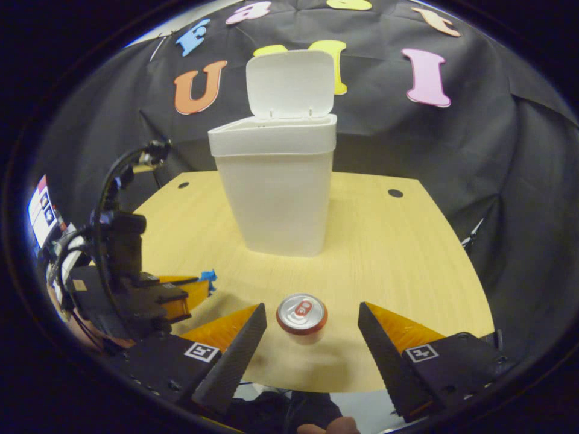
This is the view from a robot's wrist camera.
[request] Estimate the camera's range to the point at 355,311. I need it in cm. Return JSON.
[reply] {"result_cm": 28.5}
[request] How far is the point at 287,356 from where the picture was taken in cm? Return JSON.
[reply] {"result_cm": 22.9}
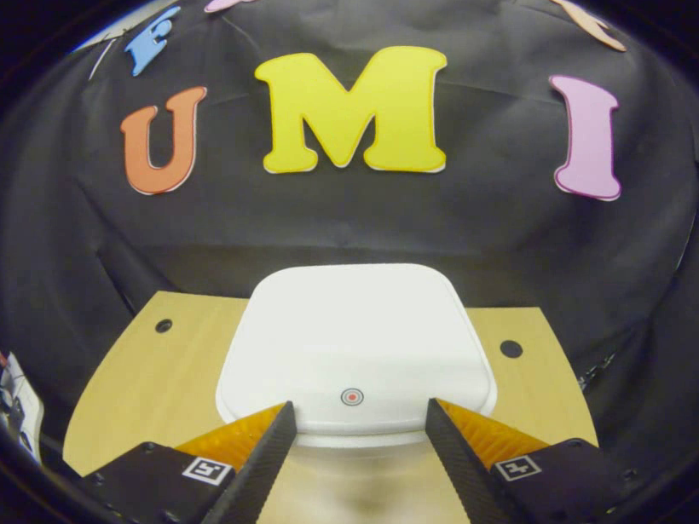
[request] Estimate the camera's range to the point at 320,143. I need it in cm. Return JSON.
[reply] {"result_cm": 45.5}
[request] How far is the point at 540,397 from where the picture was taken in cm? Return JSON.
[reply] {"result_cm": 36.9}
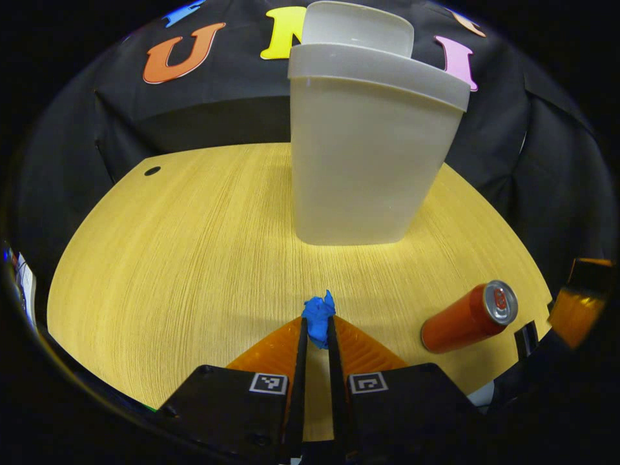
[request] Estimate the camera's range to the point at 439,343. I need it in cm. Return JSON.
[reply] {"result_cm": 13.9}
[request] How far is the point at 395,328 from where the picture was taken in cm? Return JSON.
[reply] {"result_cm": 18.1}
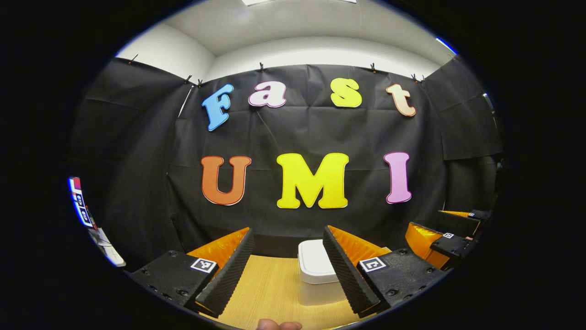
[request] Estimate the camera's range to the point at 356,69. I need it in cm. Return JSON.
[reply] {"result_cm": 65.0}
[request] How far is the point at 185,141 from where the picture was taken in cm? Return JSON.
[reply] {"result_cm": 66.7}
